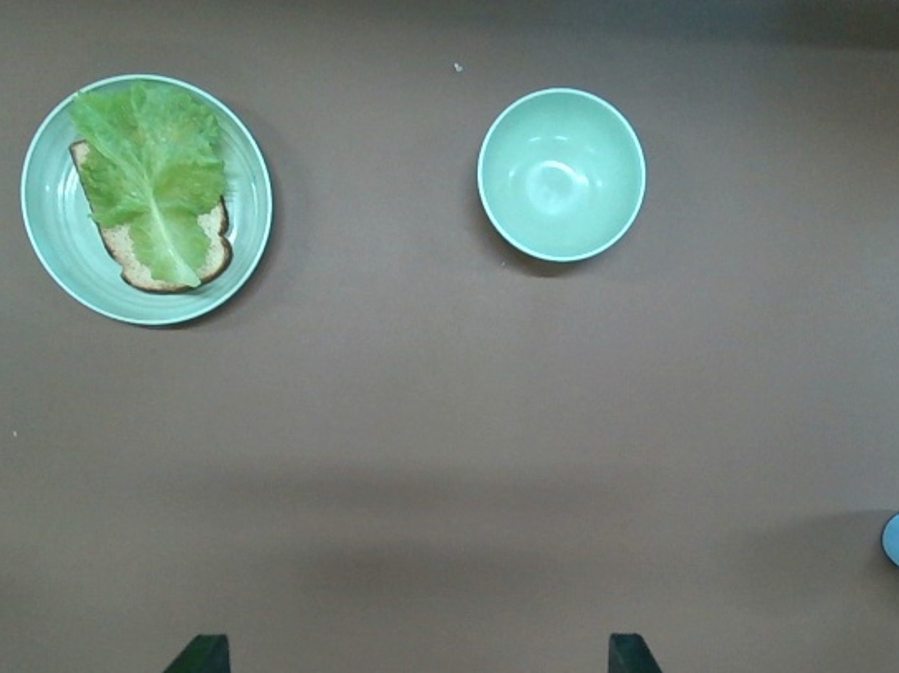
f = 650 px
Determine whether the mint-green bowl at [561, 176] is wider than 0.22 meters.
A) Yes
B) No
B) No
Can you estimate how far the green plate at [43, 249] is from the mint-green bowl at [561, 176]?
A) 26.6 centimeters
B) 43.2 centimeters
B) 43.2 centimeters
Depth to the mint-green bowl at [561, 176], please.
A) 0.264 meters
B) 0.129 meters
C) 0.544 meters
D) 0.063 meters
C) 0.544 meters
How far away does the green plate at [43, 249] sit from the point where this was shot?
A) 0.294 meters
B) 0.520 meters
B) 0.520 meters
